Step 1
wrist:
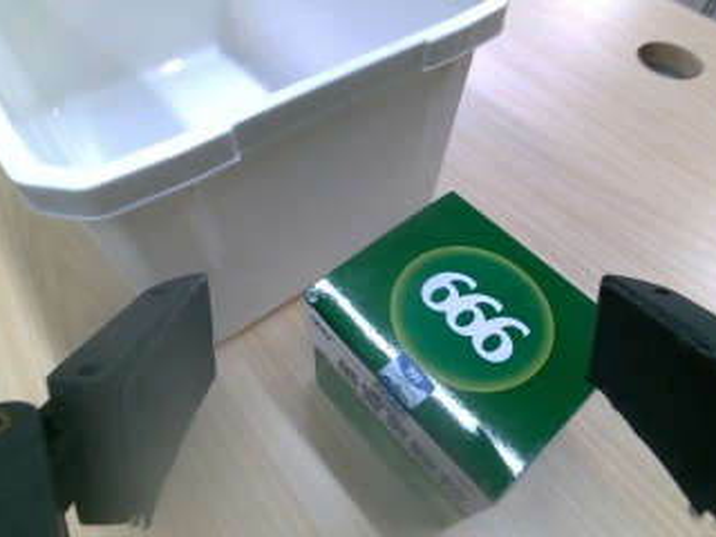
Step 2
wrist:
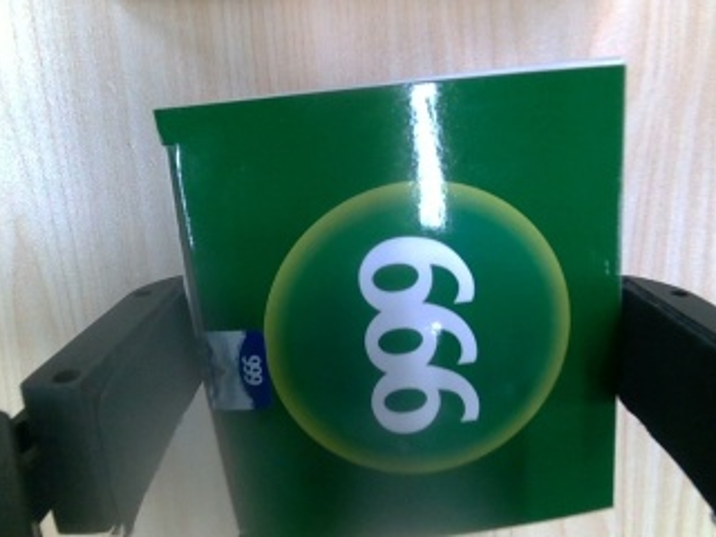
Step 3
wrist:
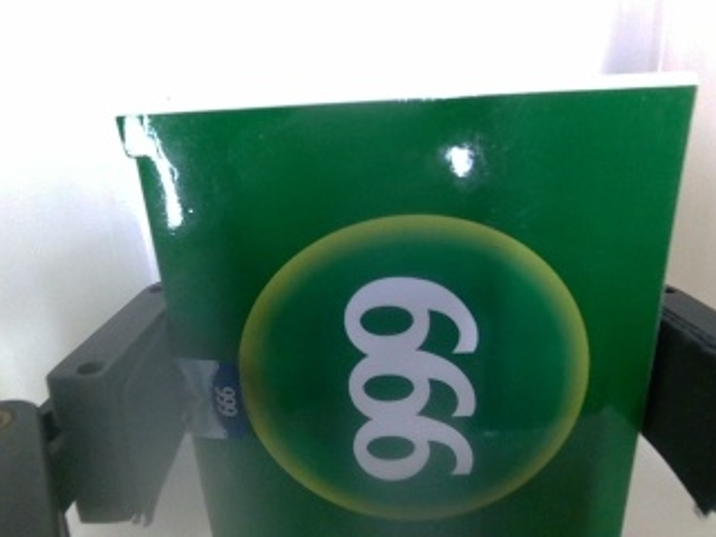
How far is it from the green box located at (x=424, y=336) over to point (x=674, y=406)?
4.1 centimetres
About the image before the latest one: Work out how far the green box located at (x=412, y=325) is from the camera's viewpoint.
7.8 centimetres
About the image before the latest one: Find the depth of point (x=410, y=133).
7.2 centimetres
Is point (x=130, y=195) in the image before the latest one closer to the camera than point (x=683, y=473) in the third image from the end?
nope
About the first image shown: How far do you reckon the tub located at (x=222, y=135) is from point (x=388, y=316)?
7.4 centimetres
